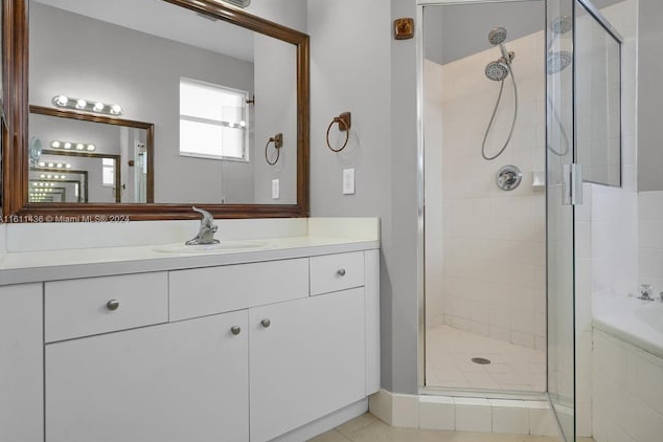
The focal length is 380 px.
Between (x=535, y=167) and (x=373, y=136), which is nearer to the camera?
(x=373, y=136)

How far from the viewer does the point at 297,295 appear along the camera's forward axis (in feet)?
4.99

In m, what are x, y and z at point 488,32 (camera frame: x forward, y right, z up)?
(2.29, 0.96, 1.14)

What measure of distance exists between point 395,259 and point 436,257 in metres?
0.92

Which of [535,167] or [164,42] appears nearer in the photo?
[164,42]

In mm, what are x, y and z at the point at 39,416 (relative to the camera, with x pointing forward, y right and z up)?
(973, -756, -504)

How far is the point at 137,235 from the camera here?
5.40 feet

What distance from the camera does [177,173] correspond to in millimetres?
1792

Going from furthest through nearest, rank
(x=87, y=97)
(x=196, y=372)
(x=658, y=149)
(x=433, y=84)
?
1. (x=433, y=84)
2. (x=658, y=149)
3. (x=87, y=97)
4. (x=196, y=372)

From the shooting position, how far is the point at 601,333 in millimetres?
1582

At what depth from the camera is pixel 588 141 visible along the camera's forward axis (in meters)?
1.63

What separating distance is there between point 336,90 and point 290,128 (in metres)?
0.34

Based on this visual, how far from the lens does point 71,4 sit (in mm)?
1507

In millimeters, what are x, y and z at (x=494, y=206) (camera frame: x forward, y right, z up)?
(2577, 1111, 97)

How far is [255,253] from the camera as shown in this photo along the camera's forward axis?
1.40 m

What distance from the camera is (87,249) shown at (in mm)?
1489

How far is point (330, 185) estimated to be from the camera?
2076mm

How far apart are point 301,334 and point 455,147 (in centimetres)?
177

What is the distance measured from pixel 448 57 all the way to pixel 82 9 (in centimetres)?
204

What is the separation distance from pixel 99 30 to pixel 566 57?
189 centimetres

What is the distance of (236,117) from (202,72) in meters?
0.27

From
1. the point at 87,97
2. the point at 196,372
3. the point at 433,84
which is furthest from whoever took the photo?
the point at 433,84
